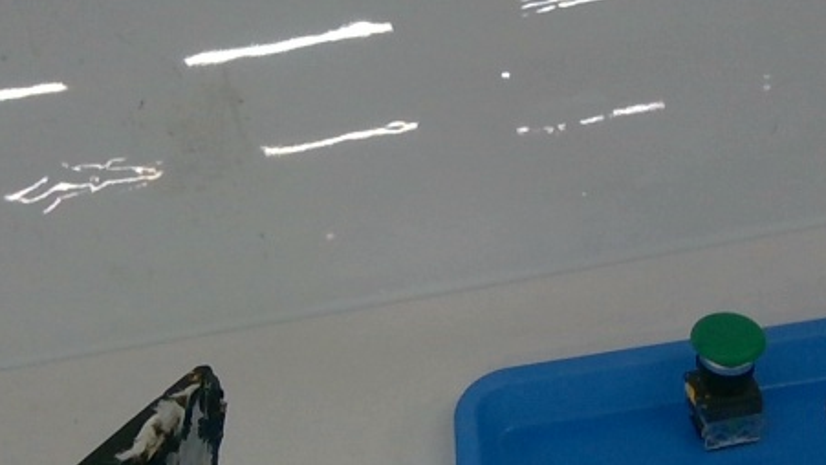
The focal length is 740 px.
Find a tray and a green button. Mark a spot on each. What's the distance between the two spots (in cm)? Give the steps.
Tray: pixel (574, 447), depth ≈ 43.8 cm
Green button: pixel (726, 337), depth ≈ 39.2 cm
Difference in the image plane ≈ 10.4 cm
Depth difference = 43.8 - 39.2 = 4.6 cm
Straight-line distance = sqrt(difference in the image plane^2 + depth difference^2) = sqrt(10.4^2 + 4.6^2) = 11.4 cm
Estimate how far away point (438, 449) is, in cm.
45.6
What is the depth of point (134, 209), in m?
0.592
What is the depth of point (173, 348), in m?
0.591
